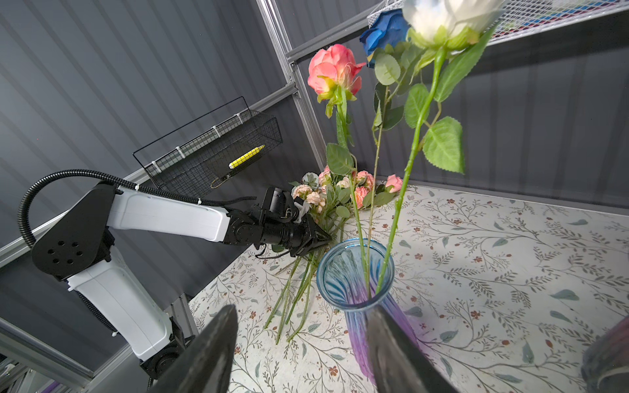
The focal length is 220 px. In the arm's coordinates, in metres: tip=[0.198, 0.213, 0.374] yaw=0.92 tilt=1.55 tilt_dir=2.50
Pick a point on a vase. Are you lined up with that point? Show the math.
Vase: pixel (341, 284)
Where the gripper would land if it went straight down: below the image
Gap right in the image ≈ -0.007 m
Gap up in the image ≈ 0.156 m
Image right, in the arm's axes = (cos(yaw), sin(yaw)) = (cos(0.92), sin(0.92)) = (0.606, 0.796)
Image up, in the arm's axes = (-sin(yaw), cos(yaw)) = (-0.796, 0.606)
Move = gap right · image right + gap up · image up = -0.007 · (0.606, 0.796) + 0.156 · (-0.796, 0.606) = (-0.128, 0.089) m
Goal = tip + move = (0.198, 0.213) + (-0.128, 0.089) = (0.070, 0.302) m
Distance to move = √((-0.128)² + 0.089²) = 0.156 m
Lined up (within 0.02 m)? 0.156 ≥ 0.02, so no
